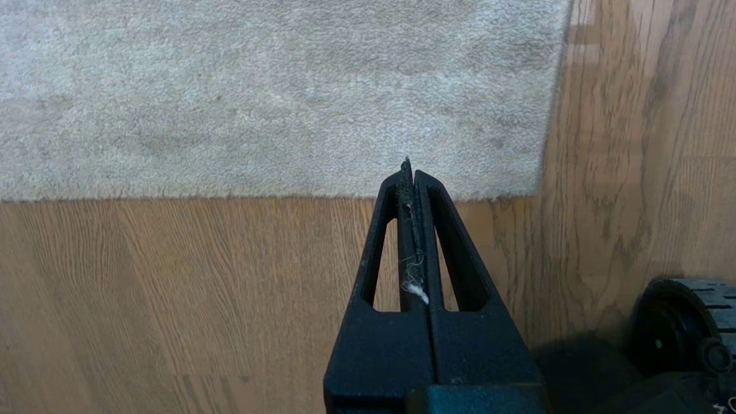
Tell me the distance from the viewpoint to the rug at column 255, row 79. Give it in centimeters. No need to be exact. Say it as you would aloud. Forty-two centimetres
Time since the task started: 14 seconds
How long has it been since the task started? It has been 14 seconds since the task started.
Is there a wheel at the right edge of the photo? Yes, part of a wheel is visible at the right edge.
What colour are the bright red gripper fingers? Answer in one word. Black
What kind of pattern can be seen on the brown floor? Wood grain
